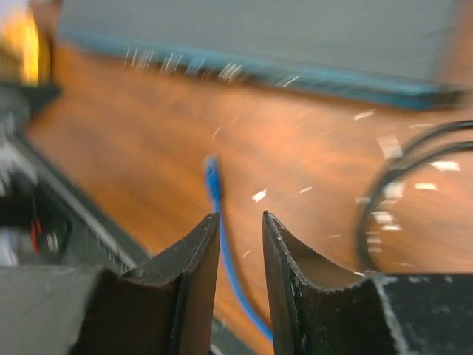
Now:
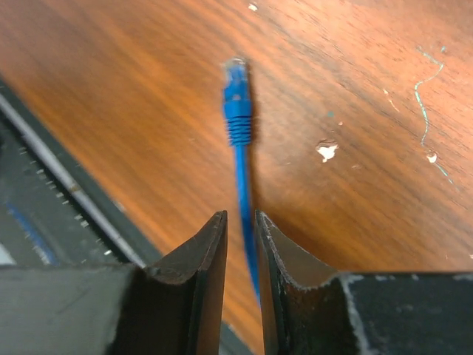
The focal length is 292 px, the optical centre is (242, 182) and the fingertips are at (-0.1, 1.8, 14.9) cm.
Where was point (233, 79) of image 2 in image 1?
[209, 165]
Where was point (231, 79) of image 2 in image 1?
[208, 165]
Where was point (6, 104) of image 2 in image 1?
[77, 203]
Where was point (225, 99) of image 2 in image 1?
[206, 176]
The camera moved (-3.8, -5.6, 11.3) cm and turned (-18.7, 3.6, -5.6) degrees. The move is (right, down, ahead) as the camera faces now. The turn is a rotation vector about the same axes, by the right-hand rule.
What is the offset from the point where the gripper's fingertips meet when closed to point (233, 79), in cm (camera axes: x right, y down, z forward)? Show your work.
Match in image 1: (209, 165)
Lens distortion: small
Corrected for the turn = (209, 165) rotated by (18.7, -3.6, 5.6) degrees = (194, 59)
Disparity in x = 194 − 233 = -39 px
Pixels from centre = 194 − 242 = -48 px
Depth = (focal length × move right − pixels from centre × move ahead) ÷ disparity = (292 × (-3.8) − (-48) × 11.3) ÷ (-39) = (-1109.6 − (-542.4)) ÷ (-39) = -567.2 ÷ (-39) = 14.5 cm
Right of the camera = (x − centre x) × depth ÷ focal length = (233 − 242) × 14.5 ÷ 292 = -0.4 cm
Down from the camera = (y − centre y) × depth ÷ focal length = (79 − 182) × 14.5 ÷ 292 = -5.1 cm
Offset = (right, down, depth) − fingertips = (-0.4, -5.1, 14.5) − (-0.1, 1.8, 14.9) = (-0.3, -6.9, -0.4) cm
Between the fingers? no
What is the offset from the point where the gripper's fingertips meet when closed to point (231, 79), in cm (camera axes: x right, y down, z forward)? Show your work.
Match in image 1: (208, 165)
Lens distortion: small
Corrected for the turn = (208, 165) rotated by (18.7, -3.6, 5.6) degrees = (193, 59)
Disparity in x = 193 − 231 = -38 px
Pixels from centre = 193 − 242 = -49 px
Depth = (focal length × move right − pixels from centre × move ahead) ÷ disparity = (292 × (-3.8) − (-49) × 11.3) ÷ (-38) = (-1109.6 − (-553.7)) ÷ (-38) = -555.9 ÷ (-38) = 14.6 cm
Right of the camera = (x − centre x) × depth ÷ focal length = (231 − 242) × 14.6 ÷ 292 = -0.5 cm
Down from the camera = (y − centre y) × depth ÷ focal length = (79 − 182) × 14.6 ÷ 292 = -5.1 cm
Offset = (right, down, depth) − fingertips = (-0.5, -5.1, 14.6) − (-0.1, 1.8, 14.9) = (-0.4, -6.9, -0.3) cm
Between the fingers? no
